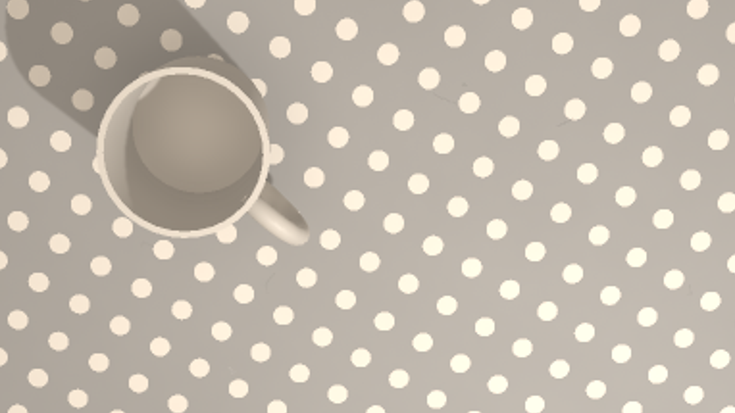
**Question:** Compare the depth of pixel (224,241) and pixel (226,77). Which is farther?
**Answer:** It's pixel (224,241).

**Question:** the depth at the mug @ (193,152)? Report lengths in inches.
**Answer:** It's about 18.3 inches away.

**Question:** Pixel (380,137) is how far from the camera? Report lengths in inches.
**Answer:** It's roughly 18.9 inches from the lens.

